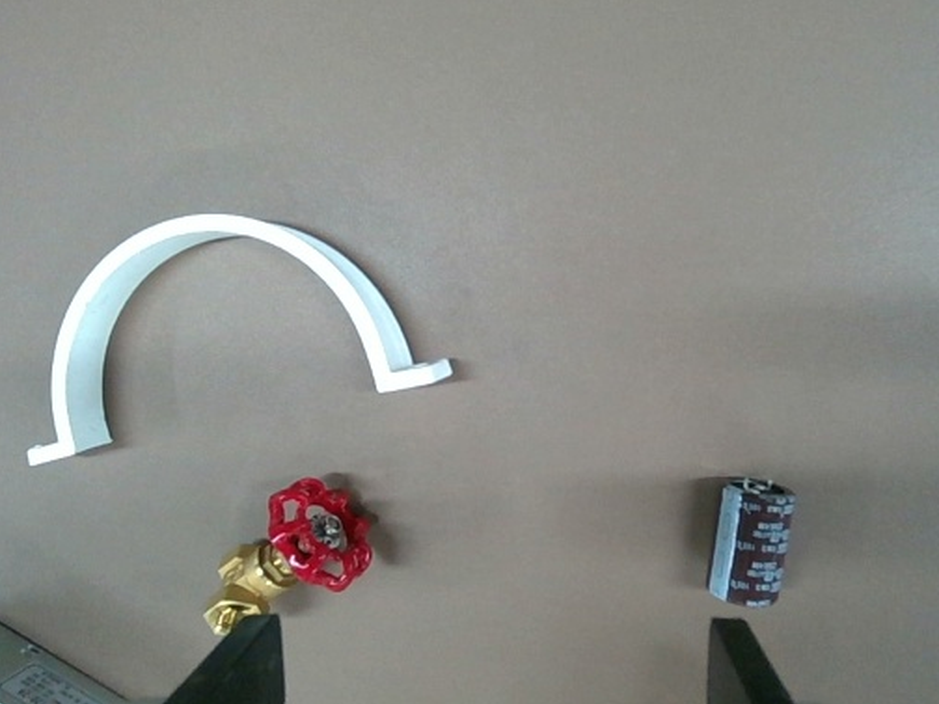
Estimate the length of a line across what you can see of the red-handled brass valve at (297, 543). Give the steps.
True size ≈ 7.4 cm
Opposite edges: (218, 573), (366, 517)
Apparent size = √((366 - 218)² + (573 - 517)²) = 158 px
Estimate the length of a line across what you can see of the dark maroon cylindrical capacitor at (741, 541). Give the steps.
True size ≈ 2.8 cm
Opposite edges: (715, 537), (787, 548)
Apparent size = √((787 - 715)² + (548 - 537)²) = 73 px
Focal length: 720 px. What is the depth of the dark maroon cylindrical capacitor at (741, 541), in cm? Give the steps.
Distance = focal length · true size / apparent size = 720 · 2.8 / 73 = 27.6 cm
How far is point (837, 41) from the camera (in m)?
0.29
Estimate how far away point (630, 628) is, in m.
0.33
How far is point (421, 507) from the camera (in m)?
0.33
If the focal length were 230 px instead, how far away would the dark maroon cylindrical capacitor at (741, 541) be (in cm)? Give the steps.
Distance = focal length · true size / apparent size = 230 · 2.8 / 73 = 8.8 cm
